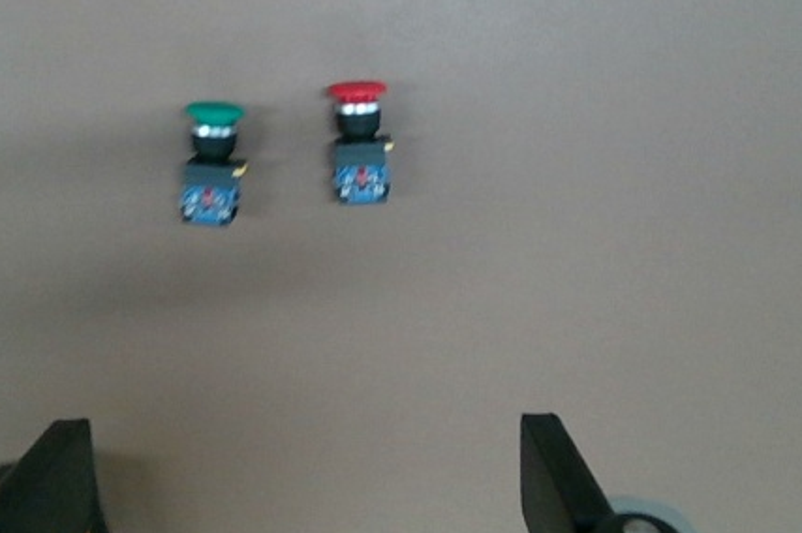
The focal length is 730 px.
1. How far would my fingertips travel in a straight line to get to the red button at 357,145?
12.6 inches
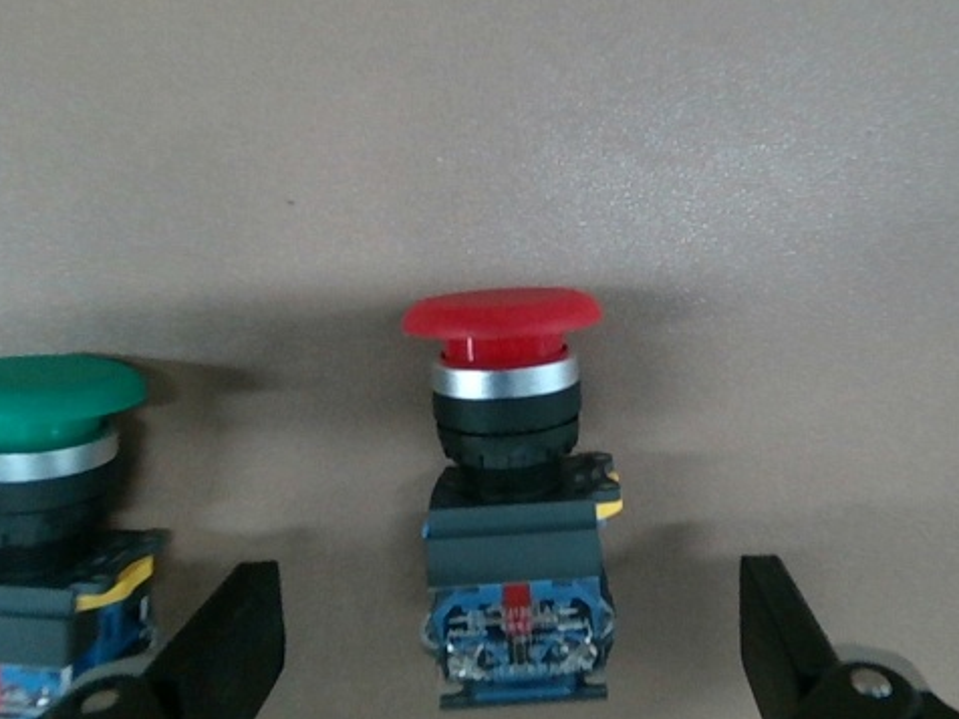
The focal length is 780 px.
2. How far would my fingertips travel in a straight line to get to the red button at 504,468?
1.0 inches
